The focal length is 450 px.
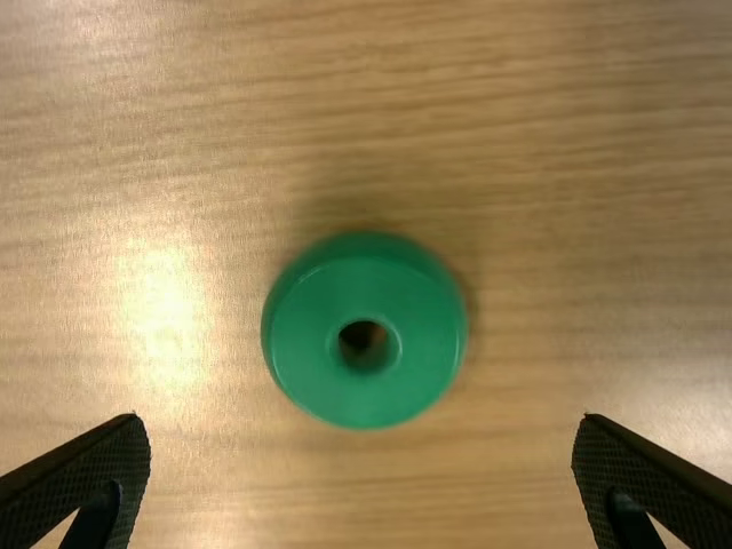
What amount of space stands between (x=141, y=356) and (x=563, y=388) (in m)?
0.137

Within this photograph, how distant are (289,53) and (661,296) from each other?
132mm

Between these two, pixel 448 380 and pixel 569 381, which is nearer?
pixel 448 380

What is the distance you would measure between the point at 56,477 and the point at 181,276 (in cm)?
7.4

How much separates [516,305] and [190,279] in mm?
100

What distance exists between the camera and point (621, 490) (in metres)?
0.077

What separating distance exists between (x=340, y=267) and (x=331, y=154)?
0.034m

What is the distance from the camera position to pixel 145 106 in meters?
0.121

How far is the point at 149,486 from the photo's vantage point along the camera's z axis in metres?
0.155

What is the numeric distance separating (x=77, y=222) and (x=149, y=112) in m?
0.040

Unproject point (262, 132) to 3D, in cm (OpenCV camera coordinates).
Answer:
(-2.7, -4.0, 12.3)

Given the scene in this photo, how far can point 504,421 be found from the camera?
0.148 m

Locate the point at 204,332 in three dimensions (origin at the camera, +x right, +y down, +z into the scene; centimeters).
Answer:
(-4.9, 1.8, 13.9)

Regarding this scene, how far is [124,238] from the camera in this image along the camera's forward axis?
0.430ft

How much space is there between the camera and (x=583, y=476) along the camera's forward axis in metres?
0.090

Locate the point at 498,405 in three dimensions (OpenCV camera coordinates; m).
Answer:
(0.046, 0.043, 0.147)

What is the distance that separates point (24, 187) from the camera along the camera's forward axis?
12.7cm

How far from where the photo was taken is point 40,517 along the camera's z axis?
0.213ft

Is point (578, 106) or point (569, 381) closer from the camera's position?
point (578, 106)

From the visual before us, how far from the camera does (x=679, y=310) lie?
0.452 ft
